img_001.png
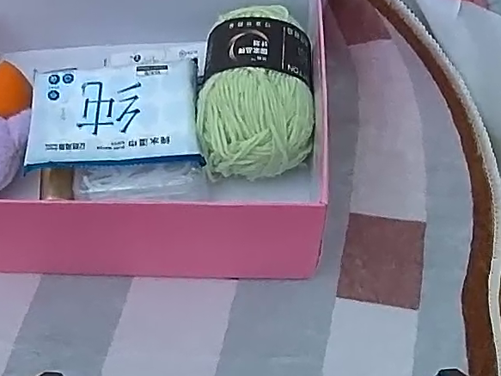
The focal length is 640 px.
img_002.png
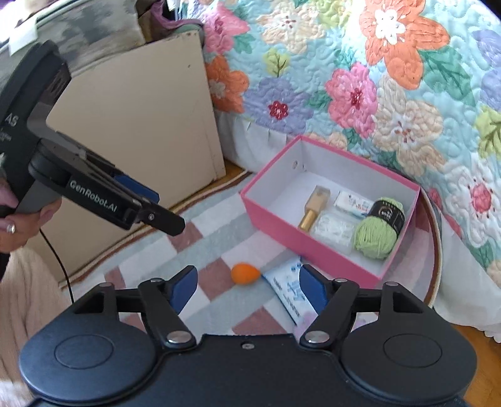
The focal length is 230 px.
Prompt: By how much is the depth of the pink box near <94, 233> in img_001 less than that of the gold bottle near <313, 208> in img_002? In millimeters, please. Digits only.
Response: 101

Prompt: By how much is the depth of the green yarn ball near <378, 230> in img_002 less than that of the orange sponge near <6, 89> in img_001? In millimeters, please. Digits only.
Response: 74

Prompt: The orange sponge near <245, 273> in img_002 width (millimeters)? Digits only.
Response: 53

